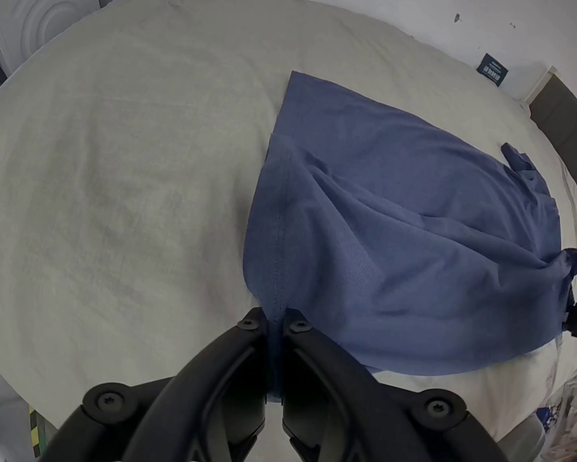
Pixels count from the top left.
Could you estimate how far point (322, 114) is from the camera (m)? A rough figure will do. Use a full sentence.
The estimated depth of point (322, 114) from the camera is 0.23 m.
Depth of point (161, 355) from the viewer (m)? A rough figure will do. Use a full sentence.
From the lens, point (161, 355) is about 0.13 m away.
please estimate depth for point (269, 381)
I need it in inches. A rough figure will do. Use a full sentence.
Relative to the camera, point (269, 381) sits at a depth of 3 in.
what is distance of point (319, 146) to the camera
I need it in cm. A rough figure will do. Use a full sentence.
The estimated depth of point (319, 146) from the camera is 21 cm.
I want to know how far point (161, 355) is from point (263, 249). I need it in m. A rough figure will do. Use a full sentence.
The distance separating point (161, 355) and point (263, 249) is roughly 0.11 m.
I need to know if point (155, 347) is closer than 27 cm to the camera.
Yes
